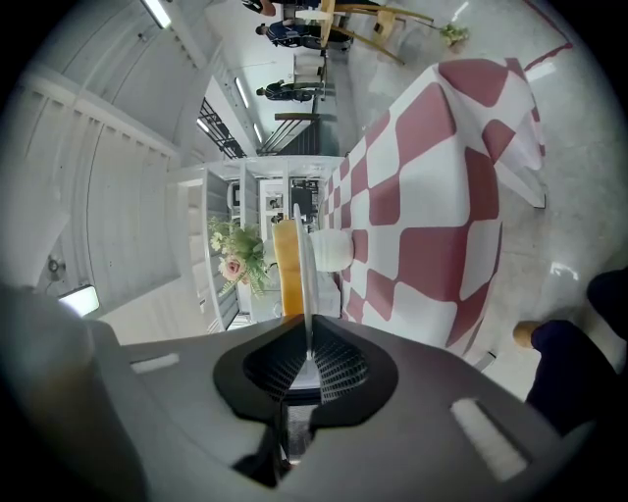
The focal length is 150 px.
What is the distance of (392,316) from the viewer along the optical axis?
176mm

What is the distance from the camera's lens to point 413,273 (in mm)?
141

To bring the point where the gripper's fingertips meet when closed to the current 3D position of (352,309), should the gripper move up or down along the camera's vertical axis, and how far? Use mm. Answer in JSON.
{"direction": "down", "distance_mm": 96}

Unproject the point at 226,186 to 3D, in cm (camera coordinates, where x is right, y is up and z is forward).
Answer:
(-115.7, 79.2, 172.3)

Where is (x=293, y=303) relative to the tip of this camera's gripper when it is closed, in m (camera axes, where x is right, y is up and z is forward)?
(-0.010, 0.003, 0.017)

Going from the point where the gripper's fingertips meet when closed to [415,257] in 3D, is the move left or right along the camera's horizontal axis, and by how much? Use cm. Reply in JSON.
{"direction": "right", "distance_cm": 11.5}

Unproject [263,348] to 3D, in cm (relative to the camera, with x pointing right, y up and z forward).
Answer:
(-2.5, -5.0, 6.2)

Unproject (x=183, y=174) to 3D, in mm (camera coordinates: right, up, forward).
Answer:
(-1807, 1012, 1550)

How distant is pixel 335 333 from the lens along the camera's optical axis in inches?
3.13

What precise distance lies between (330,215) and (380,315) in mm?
417

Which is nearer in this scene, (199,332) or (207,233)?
(207,233)

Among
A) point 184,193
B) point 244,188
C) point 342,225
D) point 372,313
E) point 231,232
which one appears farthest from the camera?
point 184,193

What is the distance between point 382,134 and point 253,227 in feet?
0.947

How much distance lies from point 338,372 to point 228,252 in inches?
10.43

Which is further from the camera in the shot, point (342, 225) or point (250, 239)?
point (342, 225)

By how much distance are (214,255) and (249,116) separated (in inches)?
202.82

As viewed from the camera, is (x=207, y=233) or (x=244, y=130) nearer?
(x=207, y=233)

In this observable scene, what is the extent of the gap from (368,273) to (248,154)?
6.414 meters

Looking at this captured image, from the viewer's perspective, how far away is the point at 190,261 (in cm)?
185.4

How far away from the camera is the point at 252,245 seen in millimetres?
286

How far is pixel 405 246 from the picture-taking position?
15.4 cm

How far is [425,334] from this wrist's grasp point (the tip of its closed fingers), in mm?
127

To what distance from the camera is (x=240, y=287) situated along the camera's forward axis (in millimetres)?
2090

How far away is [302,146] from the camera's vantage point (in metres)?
3.920

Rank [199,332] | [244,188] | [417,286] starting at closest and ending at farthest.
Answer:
[417,286] < [244,188] < [199,332]

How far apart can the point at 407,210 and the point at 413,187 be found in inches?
1.01

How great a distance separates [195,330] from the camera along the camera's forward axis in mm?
1925
